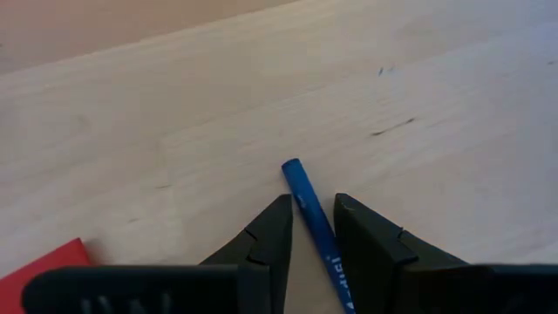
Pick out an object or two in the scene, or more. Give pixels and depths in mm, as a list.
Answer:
- blue crayon [309, 209]: 103 mm

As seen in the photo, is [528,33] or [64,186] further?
[528,33]

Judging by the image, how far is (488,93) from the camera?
0.125 metres

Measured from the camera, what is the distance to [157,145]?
10.8 centimetres

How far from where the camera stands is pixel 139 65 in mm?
114

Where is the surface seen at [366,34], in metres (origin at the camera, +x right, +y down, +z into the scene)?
(0.038, -0.057, 0.127)

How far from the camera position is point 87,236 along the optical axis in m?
0.098

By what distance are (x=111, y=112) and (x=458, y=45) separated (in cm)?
15.3

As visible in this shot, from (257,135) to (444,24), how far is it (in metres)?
0.103

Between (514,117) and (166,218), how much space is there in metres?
0.152

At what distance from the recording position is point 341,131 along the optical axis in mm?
115

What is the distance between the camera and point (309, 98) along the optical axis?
0.117 metres

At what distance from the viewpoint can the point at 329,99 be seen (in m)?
0.118

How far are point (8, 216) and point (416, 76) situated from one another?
0.548ft

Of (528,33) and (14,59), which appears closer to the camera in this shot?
(14,59)

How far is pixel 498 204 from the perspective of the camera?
0.114 meters

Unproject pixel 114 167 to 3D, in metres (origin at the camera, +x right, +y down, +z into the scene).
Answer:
(-0.062, 0.003, 0.104)

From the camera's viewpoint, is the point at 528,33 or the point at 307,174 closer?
the point at 307,174
